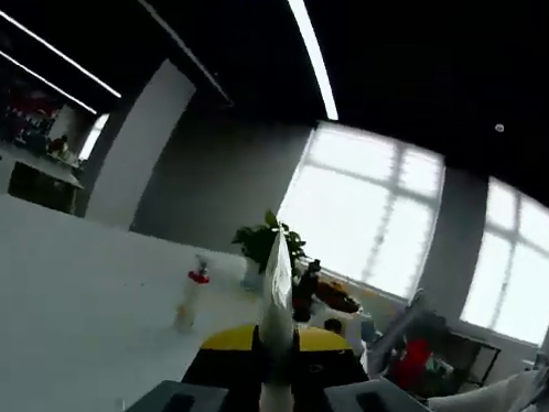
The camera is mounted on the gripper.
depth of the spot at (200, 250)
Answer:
148.5 centimetres
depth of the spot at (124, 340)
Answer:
26.9 centimetres
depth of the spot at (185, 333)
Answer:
39.9 centimetres
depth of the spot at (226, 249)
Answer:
273.9 centimetres
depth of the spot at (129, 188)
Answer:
244.8 centimetres
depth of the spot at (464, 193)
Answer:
202.8 centimetres
